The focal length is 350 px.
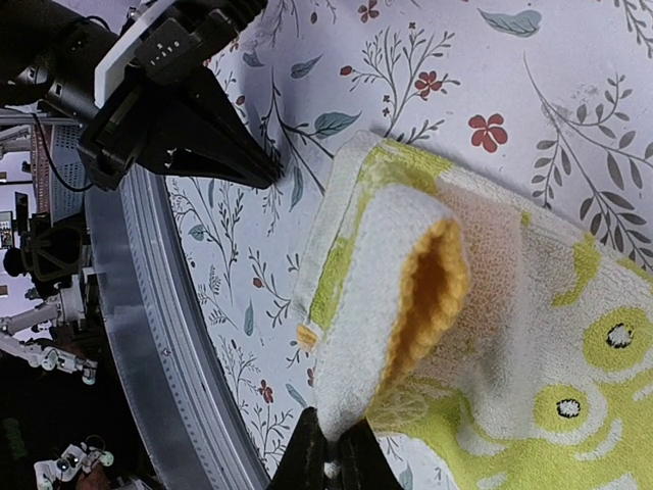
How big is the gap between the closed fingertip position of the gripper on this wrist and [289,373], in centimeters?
13.7

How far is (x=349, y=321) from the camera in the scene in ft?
0.277

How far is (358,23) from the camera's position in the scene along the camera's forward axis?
0.526 ft

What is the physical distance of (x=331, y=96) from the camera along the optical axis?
178 millimetres

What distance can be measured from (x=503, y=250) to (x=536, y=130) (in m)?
0.048

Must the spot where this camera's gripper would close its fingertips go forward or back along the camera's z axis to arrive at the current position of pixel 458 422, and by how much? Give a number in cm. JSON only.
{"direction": "forward", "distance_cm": 3.3}

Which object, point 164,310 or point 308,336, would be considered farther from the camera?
point 164,310

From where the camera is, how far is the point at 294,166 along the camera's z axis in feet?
0.663

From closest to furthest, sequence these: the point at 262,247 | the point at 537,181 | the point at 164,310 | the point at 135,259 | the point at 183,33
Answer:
1. the point at 183,33
2. the point at 537,181
3. the point at 262,247
4. the point at 164,310
5. the point at 135,259

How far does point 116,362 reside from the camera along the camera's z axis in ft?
2.262

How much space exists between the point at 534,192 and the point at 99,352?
107.3 cm

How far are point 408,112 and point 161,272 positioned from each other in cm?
33.5

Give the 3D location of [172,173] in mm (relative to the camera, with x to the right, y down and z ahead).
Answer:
(-96, -43, 198)

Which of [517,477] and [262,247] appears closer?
[517,477]

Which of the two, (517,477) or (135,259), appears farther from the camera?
(135,259)

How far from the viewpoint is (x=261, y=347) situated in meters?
0.242

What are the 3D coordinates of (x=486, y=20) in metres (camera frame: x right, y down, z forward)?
(0.067, -0.093, 0.116)

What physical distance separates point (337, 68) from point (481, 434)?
19.0 cm

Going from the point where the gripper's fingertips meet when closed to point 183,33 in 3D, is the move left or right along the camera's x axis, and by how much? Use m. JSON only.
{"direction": "left", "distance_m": 0.049}

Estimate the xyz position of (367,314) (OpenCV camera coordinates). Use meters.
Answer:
(0.010, 0.017, 0.082)

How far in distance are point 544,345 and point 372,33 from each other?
0.531 ft

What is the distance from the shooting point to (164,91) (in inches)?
5.95

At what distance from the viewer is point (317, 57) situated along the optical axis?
182mm

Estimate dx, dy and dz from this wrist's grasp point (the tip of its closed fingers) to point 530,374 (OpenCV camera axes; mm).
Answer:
(73, -4, 14)

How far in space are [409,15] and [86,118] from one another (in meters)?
0.177

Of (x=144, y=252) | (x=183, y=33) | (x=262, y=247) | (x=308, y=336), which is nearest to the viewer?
(x=183, y=33)

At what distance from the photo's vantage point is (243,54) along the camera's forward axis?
0.761 feet
